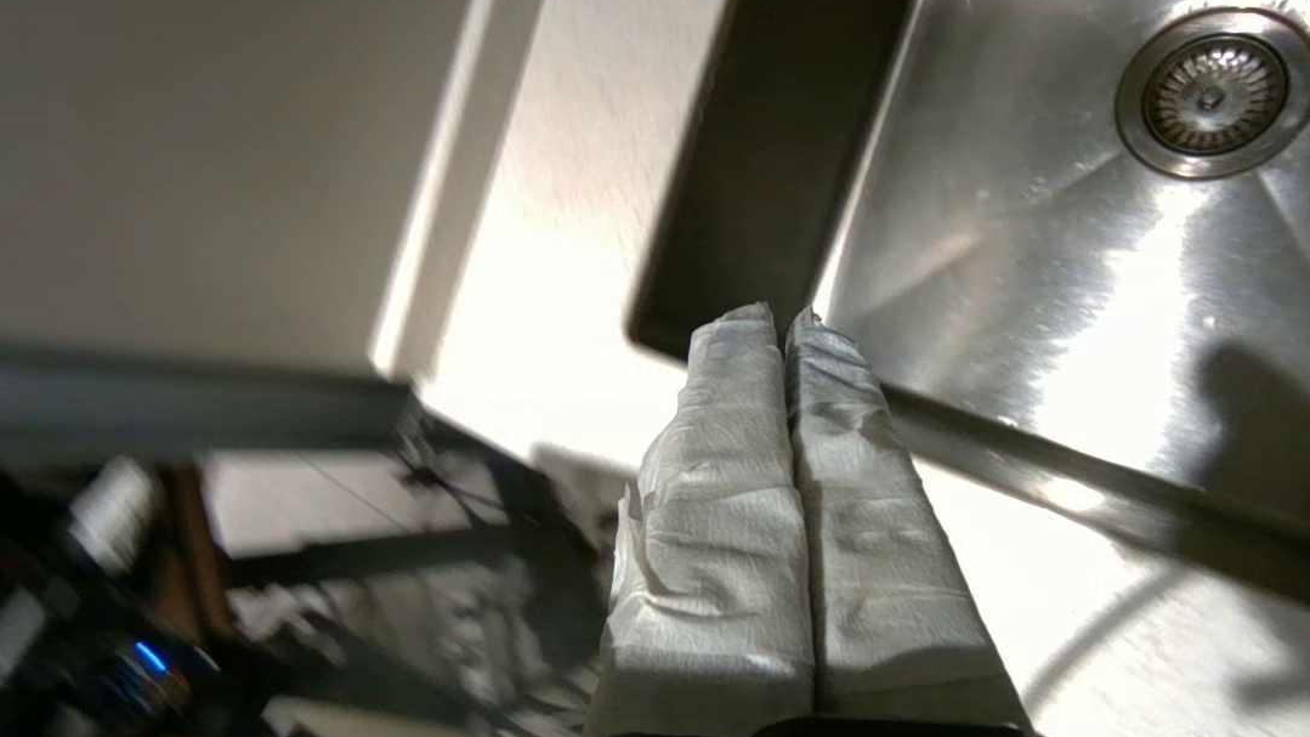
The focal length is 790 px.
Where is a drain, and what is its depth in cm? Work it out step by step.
Position in the image: (1218, 84)
Opposite edges: (1192, 17), (1243, 168)
Span in pixels = sqrt((1243 - 1192)^2 + (168 - 17)^2) = 159 px
Real span ≈ 11.1 cm
Depth = focal length * real span / span in pixels = 790 * 11.1 / 159 = 55.2 cm
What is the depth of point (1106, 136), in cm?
55.5
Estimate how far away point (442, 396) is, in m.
0.56
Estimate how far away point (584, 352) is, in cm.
49.8
